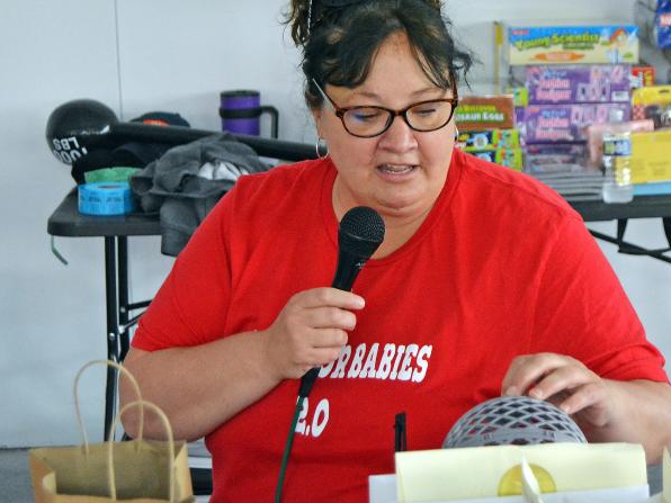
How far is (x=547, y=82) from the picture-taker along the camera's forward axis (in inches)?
123

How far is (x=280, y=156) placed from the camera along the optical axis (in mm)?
3092

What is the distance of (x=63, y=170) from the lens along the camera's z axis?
11.7ft

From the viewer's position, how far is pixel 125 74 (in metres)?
3.51

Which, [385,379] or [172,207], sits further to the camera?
[172,207]

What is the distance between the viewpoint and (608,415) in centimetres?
146

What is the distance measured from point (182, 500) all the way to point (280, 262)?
642 millimetres

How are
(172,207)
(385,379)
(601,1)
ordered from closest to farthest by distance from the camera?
(385,379)
(172,207)
(601,1)

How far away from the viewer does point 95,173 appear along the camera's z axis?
3.14 meters

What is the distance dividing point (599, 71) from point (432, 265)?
5.22 ft

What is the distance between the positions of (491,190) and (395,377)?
1.03 feet

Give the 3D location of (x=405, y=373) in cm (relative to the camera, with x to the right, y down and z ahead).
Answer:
(9, 15, 162)

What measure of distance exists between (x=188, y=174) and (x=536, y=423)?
6.21ft

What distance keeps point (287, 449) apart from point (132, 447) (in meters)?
0.40

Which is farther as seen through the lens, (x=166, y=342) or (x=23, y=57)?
(x=23, y=57)

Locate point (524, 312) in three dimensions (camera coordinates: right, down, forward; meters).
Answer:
(0.25, 0.08, 1.64)

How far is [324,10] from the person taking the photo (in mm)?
1690

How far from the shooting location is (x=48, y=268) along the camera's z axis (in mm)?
3650

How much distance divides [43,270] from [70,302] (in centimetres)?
12

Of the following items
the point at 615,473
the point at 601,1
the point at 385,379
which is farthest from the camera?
the point at 601,1

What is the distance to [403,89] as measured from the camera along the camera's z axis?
162cm

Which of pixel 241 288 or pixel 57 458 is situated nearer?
pixel 57 458

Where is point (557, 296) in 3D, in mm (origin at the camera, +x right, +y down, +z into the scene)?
(289, 59, 1641)
